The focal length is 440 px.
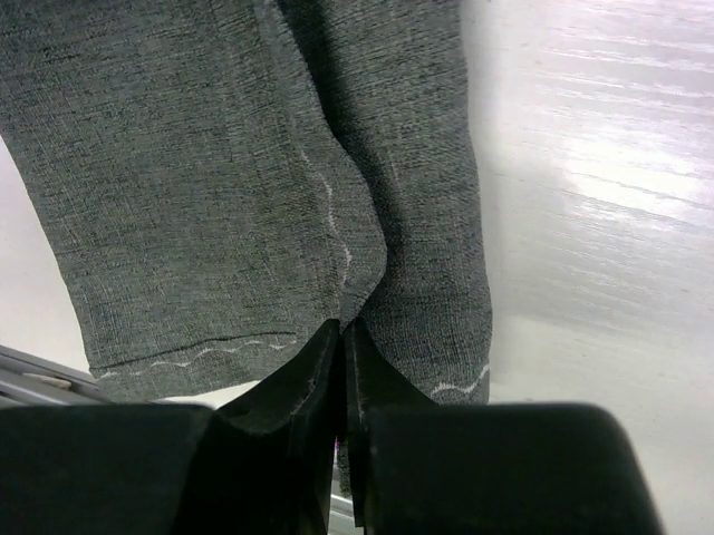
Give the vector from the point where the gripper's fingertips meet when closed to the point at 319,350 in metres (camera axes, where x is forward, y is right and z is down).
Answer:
(-0.038, -0.005, 0.001)

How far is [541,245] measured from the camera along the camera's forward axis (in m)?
0.14

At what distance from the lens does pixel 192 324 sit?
0.610 ft

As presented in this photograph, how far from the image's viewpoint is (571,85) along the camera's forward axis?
114mm

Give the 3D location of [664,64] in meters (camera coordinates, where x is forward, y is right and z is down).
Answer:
(0.106, 0.074, -0.050)

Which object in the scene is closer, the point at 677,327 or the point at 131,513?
the point at 131,513

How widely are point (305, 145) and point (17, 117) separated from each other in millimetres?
106

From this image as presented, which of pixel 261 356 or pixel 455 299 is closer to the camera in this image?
pixel 455 299

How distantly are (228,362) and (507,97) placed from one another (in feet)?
0.49

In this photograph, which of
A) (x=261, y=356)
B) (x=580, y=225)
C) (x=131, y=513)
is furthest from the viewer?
(x=261, y=356)

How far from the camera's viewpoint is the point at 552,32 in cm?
10.9

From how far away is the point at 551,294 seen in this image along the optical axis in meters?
0.15

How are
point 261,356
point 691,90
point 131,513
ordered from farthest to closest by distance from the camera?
point 261,356 > point 691,90 > point 131,513

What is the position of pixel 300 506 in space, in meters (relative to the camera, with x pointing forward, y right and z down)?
(0.063, -0.008, 0.034)

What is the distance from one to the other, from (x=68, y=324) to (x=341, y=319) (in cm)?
17.9

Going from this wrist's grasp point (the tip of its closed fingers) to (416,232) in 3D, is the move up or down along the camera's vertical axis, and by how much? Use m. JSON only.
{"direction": "up", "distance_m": 0.031}

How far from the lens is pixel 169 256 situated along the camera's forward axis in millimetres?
174

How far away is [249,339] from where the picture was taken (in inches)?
7.30

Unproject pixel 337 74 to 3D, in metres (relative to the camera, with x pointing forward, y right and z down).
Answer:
(0.118, -0.006, -0.053)

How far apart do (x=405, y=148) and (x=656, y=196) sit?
7.2 cm

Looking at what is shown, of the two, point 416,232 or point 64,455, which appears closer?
point 64,455

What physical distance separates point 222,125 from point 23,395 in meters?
0.24

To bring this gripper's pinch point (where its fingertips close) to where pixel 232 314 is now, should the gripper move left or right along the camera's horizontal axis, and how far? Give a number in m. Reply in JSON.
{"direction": "left", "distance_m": 0.047}

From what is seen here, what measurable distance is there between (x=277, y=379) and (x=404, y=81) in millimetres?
79

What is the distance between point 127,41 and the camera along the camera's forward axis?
13.7 cm

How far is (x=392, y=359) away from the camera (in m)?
0.15

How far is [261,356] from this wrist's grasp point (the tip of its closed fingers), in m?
0.06
